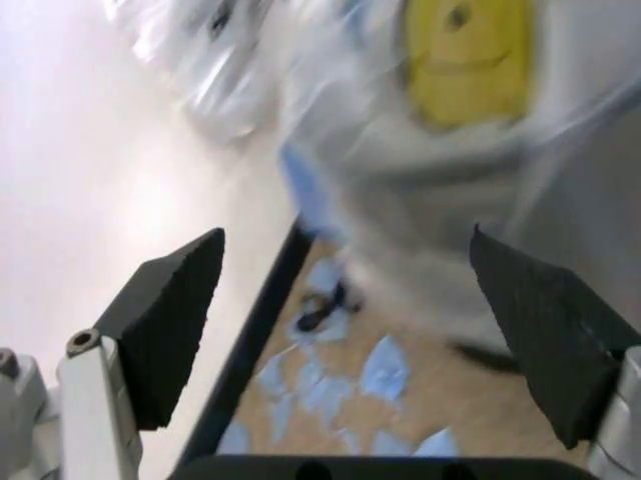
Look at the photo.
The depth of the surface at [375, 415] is 38.2 centimetres.
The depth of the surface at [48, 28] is 29.3 centimetres.
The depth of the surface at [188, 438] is 43.2 centimetres.
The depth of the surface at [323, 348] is 45.9 centimetres.
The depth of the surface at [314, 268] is 53.0 centimetres.
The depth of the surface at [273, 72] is 44.7 centimetres.
